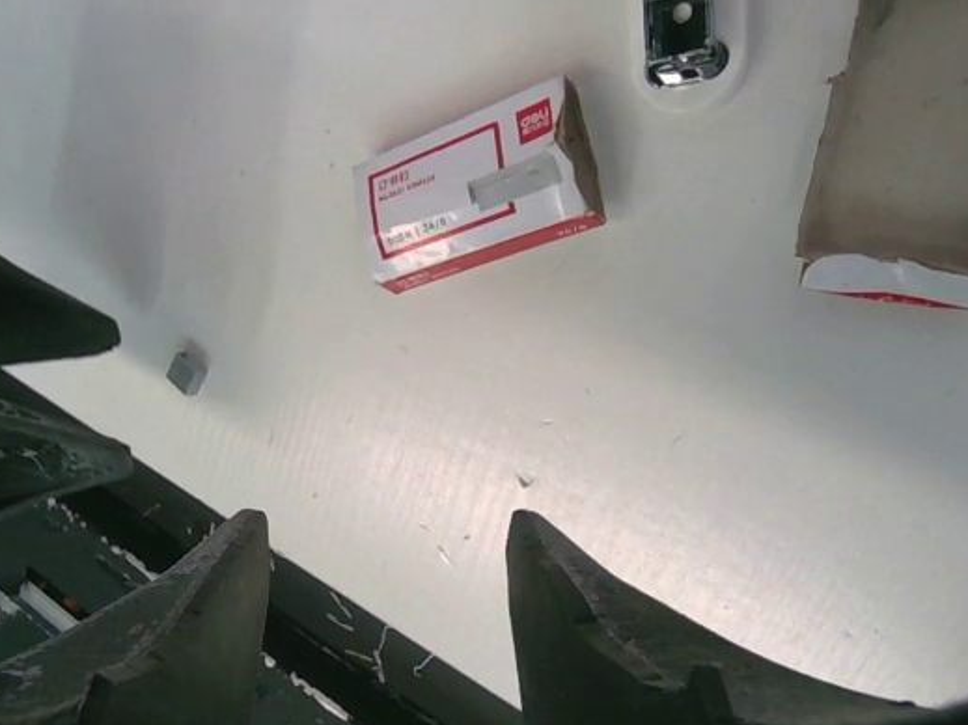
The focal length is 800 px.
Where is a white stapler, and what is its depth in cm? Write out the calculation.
Location: (687, 30)
Edges: (635, 48), (748, 48)
Apparent size = 748 - 635 = 113 px
Actual size ≈ 2.7 cm
Depth = focal length * actual size / apparent size = 800 * 2.7 / 113 = 19.1 cm
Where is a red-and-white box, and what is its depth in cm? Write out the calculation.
Location: (476, 181)
Edges: (367, 223), (589, 148)
Apparent size = sqrt((589 - 367)^2 + (223 - 148)^2) = 234 px
Actual size ≈ 6.5 cm
Depth = focal length * actual size / apparent size = 800 * 6.5 / 234 = 22.2 cm
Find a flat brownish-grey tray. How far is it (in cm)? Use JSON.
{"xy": [933, 125], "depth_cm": 17.6}
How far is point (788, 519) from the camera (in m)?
0.204
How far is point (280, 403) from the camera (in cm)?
28.3
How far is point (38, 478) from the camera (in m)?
0.246
